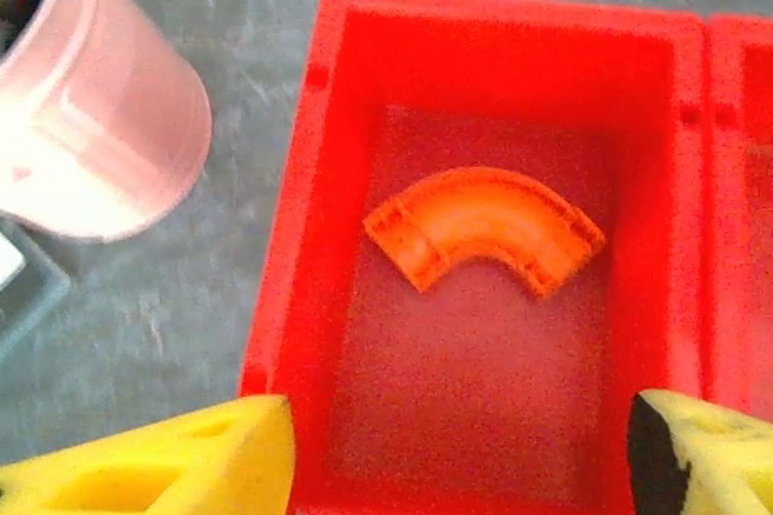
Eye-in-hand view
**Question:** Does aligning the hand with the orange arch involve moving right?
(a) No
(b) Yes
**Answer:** (b) Yes

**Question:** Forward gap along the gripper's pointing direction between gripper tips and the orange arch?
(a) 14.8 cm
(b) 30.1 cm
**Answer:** (a) 14.8 cm

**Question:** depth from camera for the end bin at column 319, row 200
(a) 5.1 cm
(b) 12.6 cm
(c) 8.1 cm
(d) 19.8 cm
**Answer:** (d) 19.8 cm

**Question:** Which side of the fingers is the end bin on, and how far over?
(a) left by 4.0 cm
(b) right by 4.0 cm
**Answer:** (a) left by 4.0 cm

